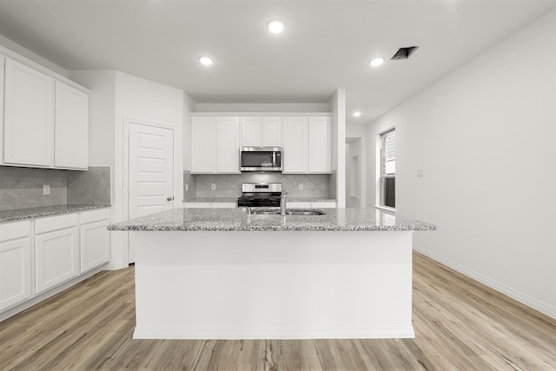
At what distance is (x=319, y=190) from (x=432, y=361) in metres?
3.41

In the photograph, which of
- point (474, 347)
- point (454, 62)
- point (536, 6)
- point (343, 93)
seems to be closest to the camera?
point (474, 347)

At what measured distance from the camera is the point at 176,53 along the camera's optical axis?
3113mm

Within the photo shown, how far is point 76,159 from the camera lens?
10.9 ft

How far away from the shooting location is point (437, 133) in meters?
3.97

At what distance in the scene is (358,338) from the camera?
6.43ft

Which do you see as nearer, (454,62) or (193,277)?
(193,277)

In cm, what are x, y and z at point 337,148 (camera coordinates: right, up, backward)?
(97, 61, -429)

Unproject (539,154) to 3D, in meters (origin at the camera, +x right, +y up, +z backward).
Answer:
(2.44, 0.29, -2.46)

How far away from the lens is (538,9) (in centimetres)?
233

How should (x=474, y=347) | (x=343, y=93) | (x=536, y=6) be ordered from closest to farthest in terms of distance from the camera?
1. (x=474, y=347)
2. (x=536, y=6)
3. (x=343, y=93)

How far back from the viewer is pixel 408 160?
4.83m

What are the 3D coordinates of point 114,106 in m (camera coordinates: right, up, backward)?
(-2.20, 1.06, -3.54)

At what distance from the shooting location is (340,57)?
319 centimetres

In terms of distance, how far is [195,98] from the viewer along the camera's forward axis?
4723 millimetres

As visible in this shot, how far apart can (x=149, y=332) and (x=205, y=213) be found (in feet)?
3.18

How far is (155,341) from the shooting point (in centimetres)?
193

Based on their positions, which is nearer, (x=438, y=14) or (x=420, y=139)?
(x=438, y=14)

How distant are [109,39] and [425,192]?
4752 millimetres

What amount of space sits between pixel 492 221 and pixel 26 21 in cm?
521

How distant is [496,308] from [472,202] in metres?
1.29

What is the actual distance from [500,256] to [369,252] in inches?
77.2

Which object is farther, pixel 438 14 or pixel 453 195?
pixel 453 195
